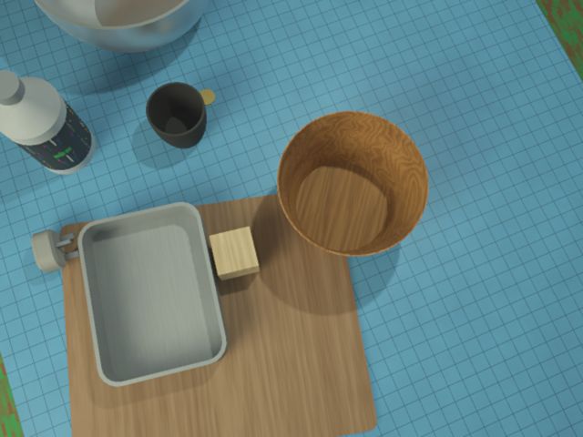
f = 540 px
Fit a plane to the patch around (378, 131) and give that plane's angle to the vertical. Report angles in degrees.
12 degrees

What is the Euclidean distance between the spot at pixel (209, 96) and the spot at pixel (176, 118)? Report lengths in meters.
0.051 metres

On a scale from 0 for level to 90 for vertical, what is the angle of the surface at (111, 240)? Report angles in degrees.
0 degrees

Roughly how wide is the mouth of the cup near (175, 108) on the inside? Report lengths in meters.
0.061 metres

